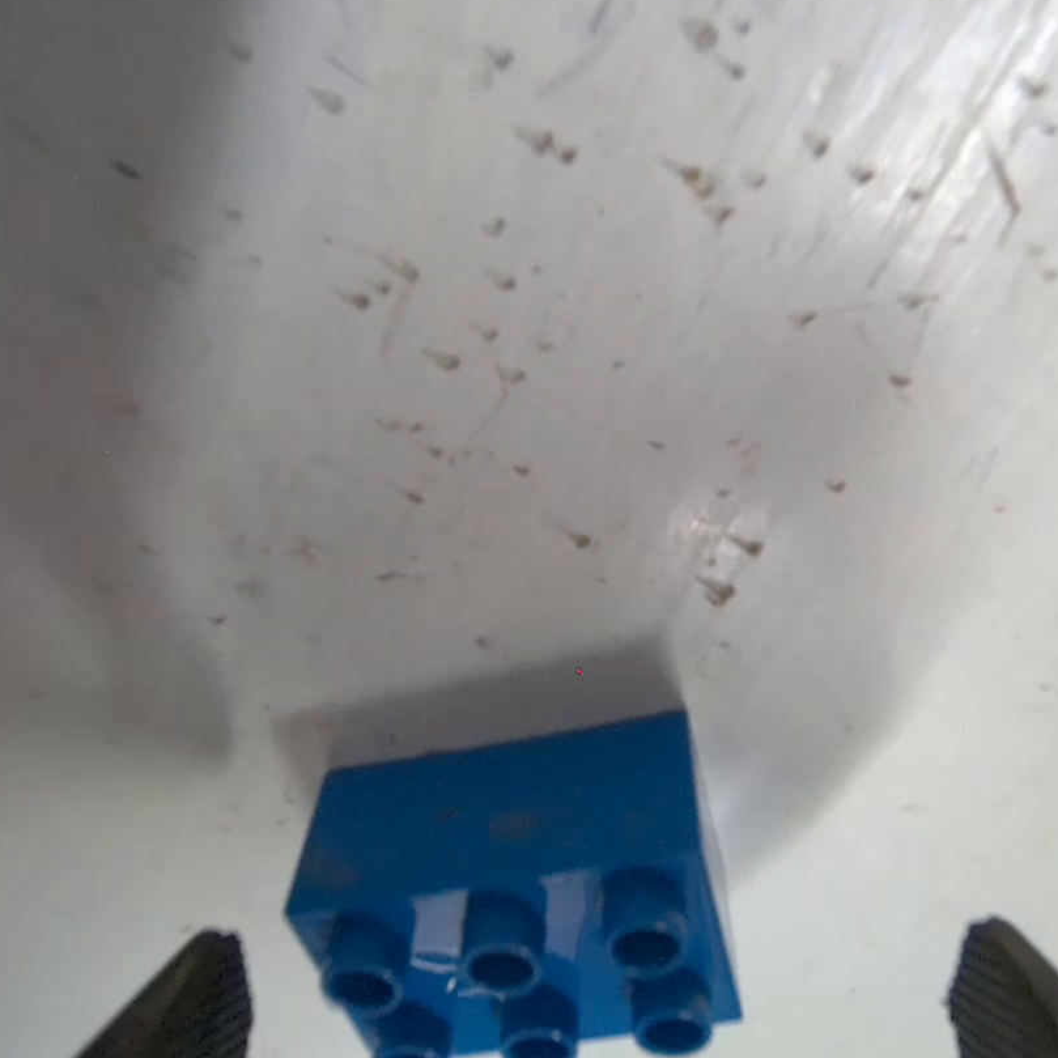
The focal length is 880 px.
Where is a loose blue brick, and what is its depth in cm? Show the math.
Pixel: (515, 855)
Endpoints: (305, 950), (714, 874)
Apparent size = √((714 - 305)² + (950 - 874)²) = 416 px
True size ≈ 4.7 cm
Distance from the camera = focal length × true size / apparent size = 880 × 4.7 / 416 = 9.9 cm
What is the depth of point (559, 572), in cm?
9.9
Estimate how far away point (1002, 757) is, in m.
0.112
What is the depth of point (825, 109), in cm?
7.5
